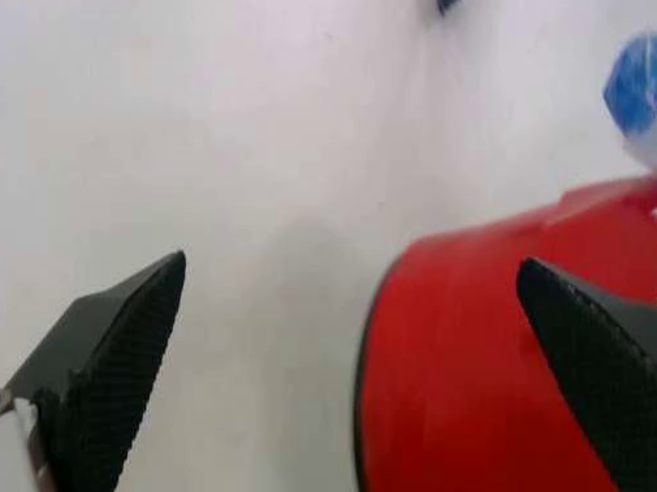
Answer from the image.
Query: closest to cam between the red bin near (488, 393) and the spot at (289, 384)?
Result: The red bin near (488, 393)
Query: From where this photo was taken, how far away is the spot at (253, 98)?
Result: 0.392 meters
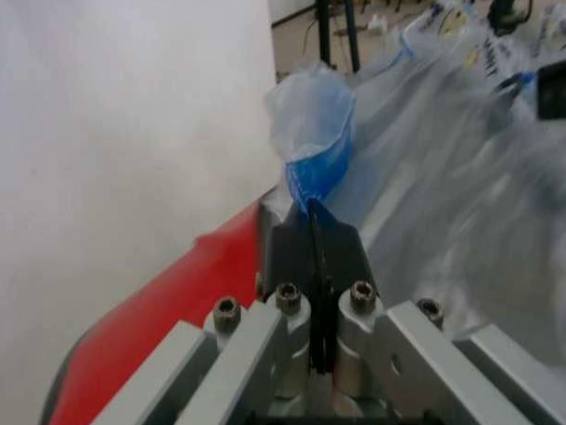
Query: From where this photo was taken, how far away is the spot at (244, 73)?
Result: 0.668 meters
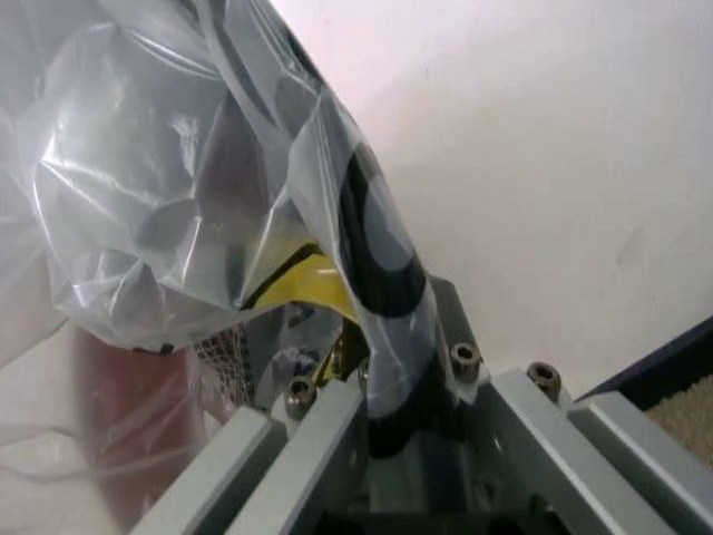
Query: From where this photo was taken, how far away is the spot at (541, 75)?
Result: 0.322 meters
